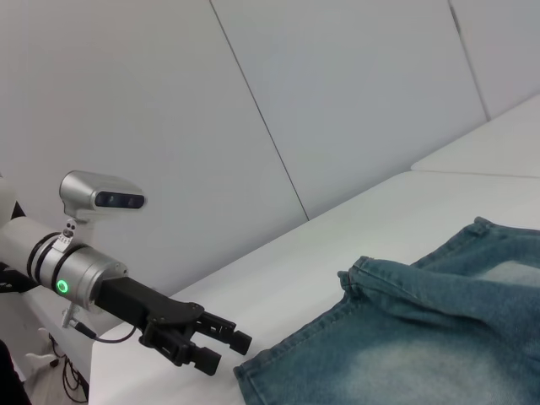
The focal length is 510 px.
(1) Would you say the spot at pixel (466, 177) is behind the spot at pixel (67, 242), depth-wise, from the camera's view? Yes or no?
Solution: Yes
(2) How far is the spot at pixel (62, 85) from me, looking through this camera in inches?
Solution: About 29.6 inches
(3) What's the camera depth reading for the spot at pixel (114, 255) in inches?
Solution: About 32.3 inches
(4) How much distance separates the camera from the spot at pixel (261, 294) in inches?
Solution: About 26.4 inches
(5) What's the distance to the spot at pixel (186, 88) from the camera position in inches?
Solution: About 31.8 inches
